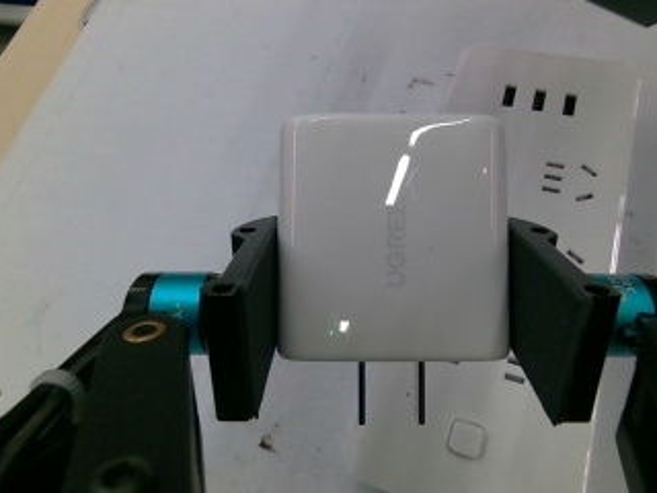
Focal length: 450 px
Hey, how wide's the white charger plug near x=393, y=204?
Around 1.6 inches, I'd say.
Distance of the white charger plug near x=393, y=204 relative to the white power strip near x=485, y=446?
About 4.8 inches apart.
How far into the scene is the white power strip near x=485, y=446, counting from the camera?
It's 6.4 inches away.
